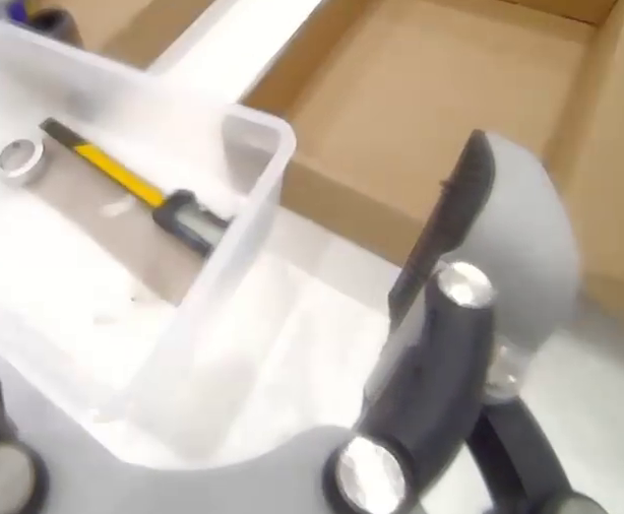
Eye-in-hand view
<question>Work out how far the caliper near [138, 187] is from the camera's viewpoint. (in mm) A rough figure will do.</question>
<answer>I'd estimate 377 mm.</answer>
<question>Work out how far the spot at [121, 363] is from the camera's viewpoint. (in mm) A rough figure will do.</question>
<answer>Looks like 332 mm.</answer>
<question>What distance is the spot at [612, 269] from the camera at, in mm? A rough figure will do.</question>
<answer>I'd estimate 309 mm.</answer>
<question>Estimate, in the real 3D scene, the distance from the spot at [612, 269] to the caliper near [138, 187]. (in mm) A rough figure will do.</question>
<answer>About 313 mm apart.</answer>
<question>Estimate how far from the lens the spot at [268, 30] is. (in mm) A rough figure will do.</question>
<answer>Close to 477 mm.</answer>
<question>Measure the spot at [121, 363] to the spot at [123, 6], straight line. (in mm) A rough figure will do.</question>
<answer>Roughly 393 mm.</answer>
